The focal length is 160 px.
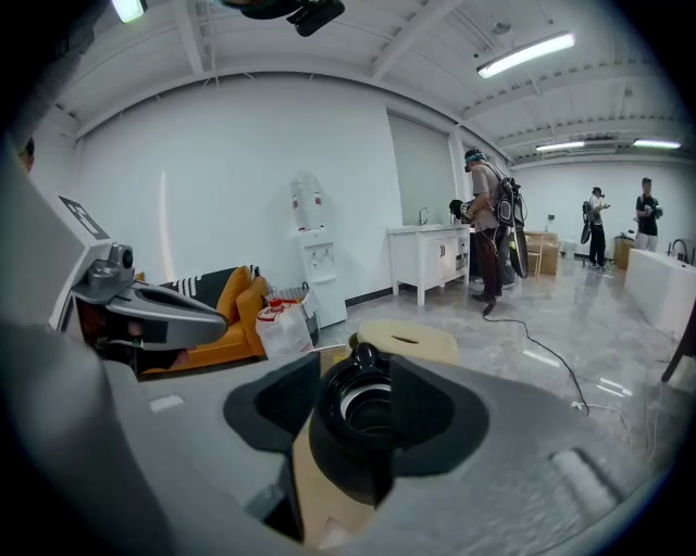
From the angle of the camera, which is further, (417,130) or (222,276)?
(417,130)

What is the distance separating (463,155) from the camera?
2281mm

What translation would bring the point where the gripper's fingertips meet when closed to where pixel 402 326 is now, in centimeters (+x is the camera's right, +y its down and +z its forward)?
(13.9, 7.9, 28.9)

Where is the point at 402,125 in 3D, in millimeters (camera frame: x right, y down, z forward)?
(739, -2113, 1797)

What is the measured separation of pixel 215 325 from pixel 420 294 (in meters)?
1.718

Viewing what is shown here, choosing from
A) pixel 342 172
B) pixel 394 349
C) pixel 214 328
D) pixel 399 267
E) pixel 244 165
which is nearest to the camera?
pixel 214 328

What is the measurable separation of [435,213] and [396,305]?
5.211ft

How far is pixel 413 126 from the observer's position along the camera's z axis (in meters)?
1.882

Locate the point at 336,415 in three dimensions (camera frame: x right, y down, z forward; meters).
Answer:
(-0.012, 0.118, 0.112)

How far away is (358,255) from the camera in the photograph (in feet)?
5.793

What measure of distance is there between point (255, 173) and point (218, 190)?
0.368 m

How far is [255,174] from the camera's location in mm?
1230

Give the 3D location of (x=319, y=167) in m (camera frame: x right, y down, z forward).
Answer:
(-0.308, -1.047, 1.435)

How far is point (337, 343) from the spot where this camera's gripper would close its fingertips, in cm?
121.1

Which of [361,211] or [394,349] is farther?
[361,211]

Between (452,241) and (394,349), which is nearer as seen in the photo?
(394,349)

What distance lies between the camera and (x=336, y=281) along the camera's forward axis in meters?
1.423

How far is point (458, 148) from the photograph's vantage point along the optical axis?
2.205 m

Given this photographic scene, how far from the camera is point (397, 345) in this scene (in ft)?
1.024

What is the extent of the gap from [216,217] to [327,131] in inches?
54.11

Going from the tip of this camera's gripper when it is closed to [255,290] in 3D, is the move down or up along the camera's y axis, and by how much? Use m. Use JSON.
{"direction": "down", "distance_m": 0.052}

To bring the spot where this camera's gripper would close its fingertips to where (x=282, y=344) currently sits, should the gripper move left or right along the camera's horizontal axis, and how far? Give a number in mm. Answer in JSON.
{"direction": "left", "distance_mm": 334}

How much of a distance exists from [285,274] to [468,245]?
2183 millimetres

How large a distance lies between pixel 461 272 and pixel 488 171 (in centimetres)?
121.0

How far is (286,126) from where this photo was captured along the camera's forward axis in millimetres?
1224

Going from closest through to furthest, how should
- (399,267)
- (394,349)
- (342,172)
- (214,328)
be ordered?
(214,328) < (394,349) < (342,172) < (399,267)

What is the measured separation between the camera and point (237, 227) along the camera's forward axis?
1267 millimetres
